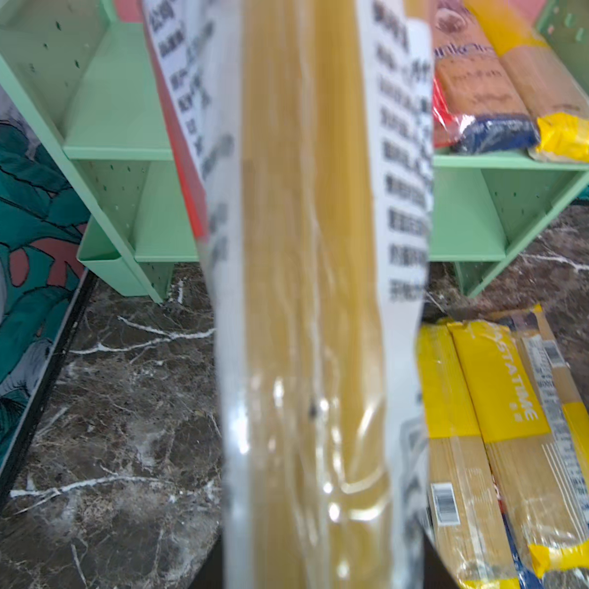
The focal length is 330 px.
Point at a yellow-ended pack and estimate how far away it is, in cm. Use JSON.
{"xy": [555, 538], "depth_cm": 34.7}
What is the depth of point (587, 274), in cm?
59.9
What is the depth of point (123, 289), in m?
0.484
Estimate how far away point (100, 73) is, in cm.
32.5
